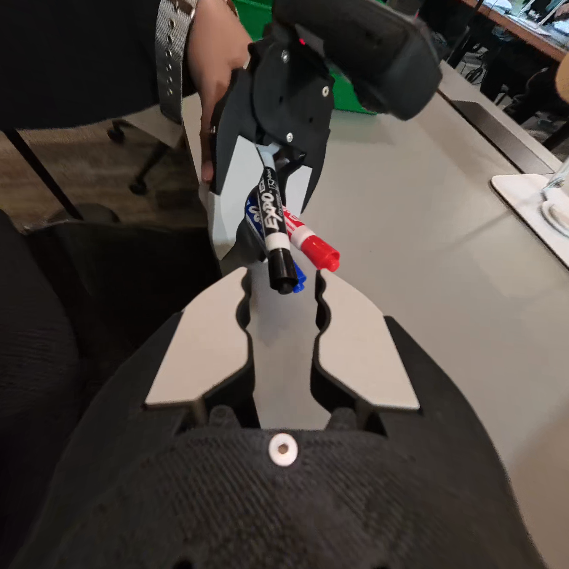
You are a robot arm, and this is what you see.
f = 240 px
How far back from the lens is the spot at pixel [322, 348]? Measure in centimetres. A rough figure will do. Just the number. 8
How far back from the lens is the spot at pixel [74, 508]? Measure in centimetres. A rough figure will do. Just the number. 4
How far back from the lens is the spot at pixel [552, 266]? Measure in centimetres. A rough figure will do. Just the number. 33
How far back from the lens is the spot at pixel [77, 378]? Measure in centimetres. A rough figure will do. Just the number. 17
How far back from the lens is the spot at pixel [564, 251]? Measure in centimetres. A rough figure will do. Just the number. 35
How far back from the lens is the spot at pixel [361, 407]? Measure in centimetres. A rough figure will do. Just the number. 6
